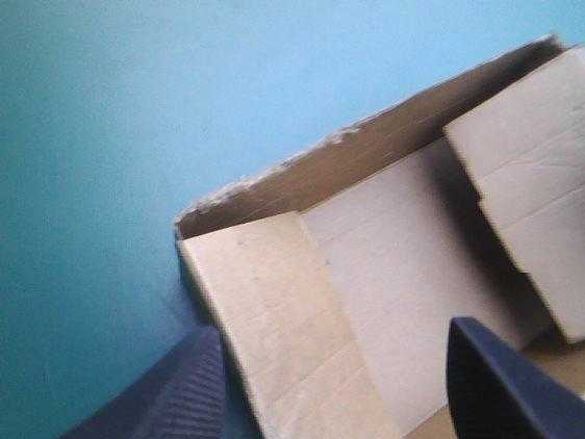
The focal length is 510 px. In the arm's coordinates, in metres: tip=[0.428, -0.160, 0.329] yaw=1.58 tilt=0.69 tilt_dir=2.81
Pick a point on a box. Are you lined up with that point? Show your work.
Box: at (334, 262)
Spot straight below the gripper: (237, 370)
Gap right in the image ≈ 0.068 m
Gap up in the image ≈ 0.074 m
Image right, in the arm's axes = (cos(yaw), sin(yaw)) = (cos(1.58), sin(1.58)) = (-0.009, 1.000)
Image up, in the arm's axes = (-sin(yaw), cos(yaw)) = (-1.000, -0.009)
Move = gap right × image right + gap up × image up = 0.068 × (-0.009, 1.000) + 0.074 × (-1.000, -0.009) = (-0.075, 0.067) m
Goal = tip + move = (0.428, -0.160) + (-0.075, 0.067) = (0.353, -0.093) m
Length of the move = √((-0.075)² + 0.067²) = 0.101 m
Lined up (within 0.02 m)? 0.101 ≥ 0.02, so no
